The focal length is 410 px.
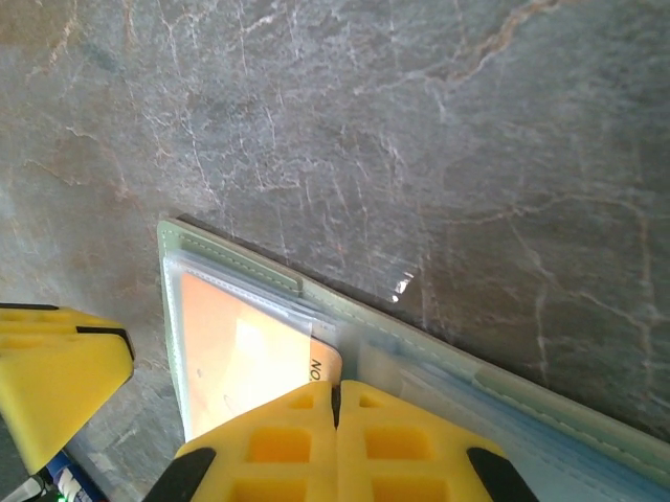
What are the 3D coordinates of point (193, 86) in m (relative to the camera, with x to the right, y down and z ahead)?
(-0.037, -0.041, 0.103)

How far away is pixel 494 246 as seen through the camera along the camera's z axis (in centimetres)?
6.9

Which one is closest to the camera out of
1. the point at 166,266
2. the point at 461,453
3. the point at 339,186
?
the point at 461,453

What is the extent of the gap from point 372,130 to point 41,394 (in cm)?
11.8

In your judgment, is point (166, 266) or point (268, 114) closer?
point (268, 114)

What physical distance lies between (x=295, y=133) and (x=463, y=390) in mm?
62

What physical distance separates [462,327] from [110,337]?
0.118m

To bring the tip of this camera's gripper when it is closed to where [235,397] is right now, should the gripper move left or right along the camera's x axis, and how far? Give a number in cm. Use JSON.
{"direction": "left", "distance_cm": 3.3}

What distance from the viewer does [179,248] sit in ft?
0.423

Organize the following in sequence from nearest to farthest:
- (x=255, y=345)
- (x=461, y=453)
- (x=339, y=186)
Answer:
(x=461, y=453) < (x=339, y=186) < (x=255, y=345)

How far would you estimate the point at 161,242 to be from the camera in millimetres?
136

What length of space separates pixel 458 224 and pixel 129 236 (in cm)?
12.7

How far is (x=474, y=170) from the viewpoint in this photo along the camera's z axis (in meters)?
0.067

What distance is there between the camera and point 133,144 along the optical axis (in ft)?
0.424

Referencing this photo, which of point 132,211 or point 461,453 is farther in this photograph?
point 132,211

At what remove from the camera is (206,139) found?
0.106 metres

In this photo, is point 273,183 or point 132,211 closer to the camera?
point 273,183

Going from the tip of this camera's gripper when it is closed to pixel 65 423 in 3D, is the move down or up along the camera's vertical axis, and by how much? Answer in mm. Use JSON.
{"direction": "down", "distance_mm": 17}

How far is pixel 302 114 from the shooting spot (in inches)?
3.33

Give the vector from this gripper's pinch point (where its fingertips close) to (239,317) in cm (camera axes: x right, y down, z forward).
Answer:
(-2.8, -1.6, 2.1)

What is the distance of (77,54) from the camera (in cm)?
13.3

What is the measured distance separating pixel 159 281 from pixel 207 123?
0.227 ft

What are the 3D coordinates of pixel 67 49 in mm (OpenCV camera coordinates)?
(-91, -67, 136)

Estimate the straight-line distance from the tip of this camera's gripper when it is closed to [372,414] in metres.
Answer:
0.021

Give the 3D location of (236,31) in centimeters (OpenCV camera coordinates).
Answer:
(-2.3, -4.7, 8.9)

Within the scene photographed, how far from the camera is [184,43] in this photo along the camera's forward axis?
0.100 m

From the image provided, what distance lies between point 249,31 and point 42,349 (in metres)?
0.108
